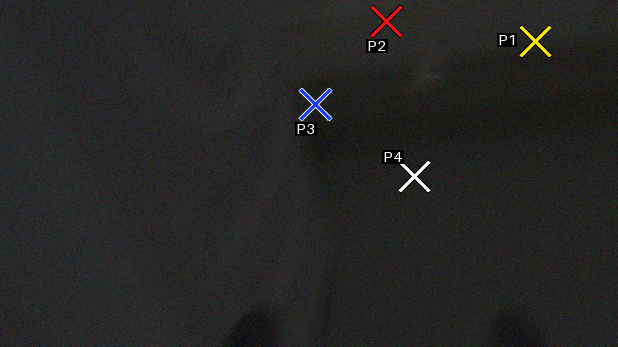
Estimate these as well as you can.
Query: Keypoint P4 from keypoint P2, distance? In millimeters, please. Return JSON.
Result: {"answer_mm": 340}
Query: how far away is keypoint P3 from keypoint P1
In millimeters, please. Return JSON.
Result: {"answer_mm": 509}
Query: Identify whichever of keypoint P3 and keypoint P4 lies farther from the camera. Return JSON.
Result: {"answer": "keypoint P3"}
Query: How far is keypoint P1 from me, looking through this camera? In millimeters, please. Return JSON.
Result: {"answer_mm": 1230}
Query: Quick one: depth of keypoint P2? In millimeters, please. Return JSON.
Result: {"answer_mm": 1171}
